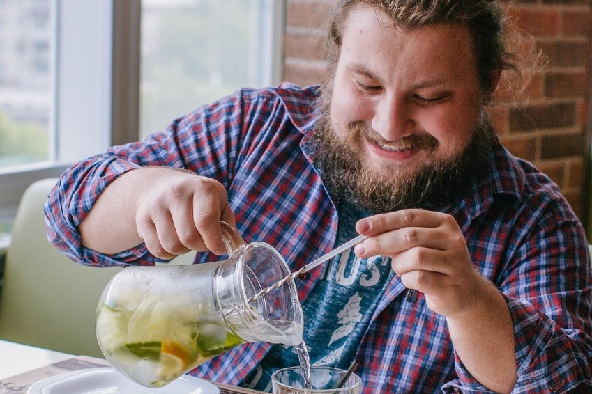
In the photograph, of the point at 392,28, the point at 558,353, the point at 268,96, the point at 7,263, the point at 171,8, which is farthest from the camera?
the point at 171,8

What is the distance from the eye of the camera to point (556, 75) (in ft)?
9.00

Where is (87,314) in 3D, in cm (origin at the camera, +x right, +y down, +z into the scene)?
(-42, 24, 208)

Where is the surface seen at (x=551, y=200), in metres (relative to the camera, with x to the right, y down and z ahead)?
(0.39, 0.00, 1.58)

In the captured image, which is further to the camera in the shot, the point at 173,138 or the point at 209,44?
the point at 209,44

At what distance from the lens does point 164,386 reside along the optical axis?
1.28 meters

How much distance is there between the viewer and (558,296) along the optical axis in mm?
1424

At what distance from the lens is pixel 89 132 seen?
254cm

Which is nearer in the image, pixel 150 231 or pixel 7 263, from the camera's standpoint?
pixel 150 231

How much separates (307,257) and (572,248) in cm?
42

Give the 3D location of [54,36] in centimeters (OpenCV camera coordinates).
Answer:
(-59, -39, 253)

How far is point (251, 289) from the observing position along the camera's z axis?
1.14 meters

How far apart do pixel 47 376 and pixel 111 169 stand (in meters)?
0.38

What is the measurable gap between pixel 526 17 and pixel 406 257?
1595 millimetres

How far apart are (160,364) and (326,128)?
2.01ft

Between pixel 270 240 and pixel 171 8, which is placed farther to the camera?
pixel 171 8

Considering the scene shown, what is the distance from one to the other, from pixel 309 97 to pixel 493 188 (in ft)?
1.34

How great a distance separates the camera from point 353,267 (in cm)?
161

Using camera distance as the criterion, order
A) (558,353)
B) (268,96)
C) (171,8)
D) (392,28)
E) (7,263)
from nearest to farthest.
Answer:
(558,353) → (392,28) → (268,96) → (7,263) → (171,8)

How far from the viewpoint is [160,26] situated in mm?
2652

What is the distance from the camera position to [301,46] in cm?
265

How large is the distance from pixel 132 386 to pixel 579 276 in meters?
0.66

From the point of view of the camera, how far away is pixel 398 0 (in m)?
1.53
